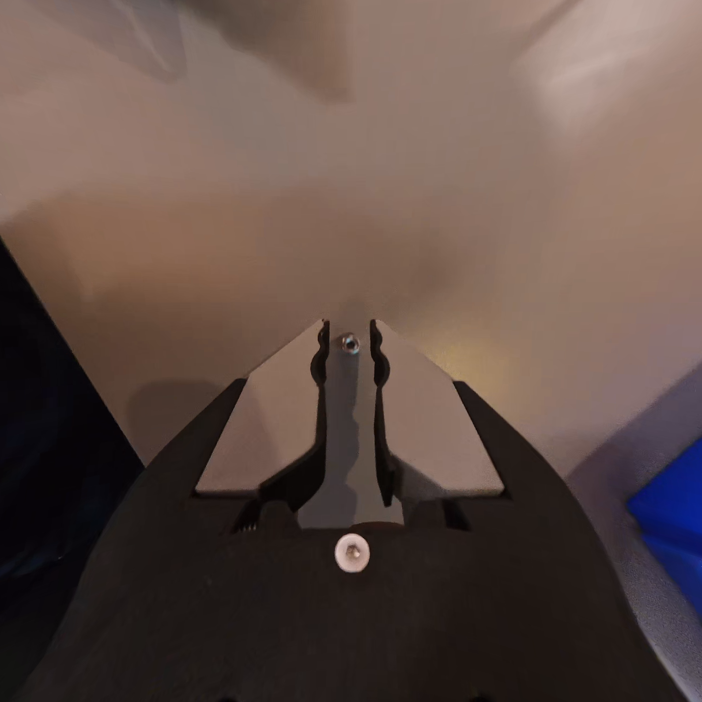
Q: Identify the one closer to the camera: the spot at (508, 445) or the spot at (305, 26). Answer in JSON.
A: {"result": "spot at (508, 445)"}
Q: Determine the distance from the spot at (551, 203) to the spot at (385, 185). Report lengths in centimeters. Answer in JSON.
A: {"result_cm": 11.1}
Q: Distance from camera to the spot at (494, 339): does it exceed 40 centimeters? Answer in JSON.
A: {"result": false}
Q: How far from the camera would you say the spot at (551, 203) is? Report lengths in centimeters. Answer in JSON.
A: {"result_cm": 19.6}
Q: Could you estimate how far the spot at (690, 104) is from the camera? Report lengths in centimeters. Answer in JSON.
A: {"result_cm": 21.1}
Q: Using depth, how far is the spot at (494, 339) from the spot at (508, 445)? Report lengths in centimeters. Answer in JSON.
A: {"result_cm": 12.3}
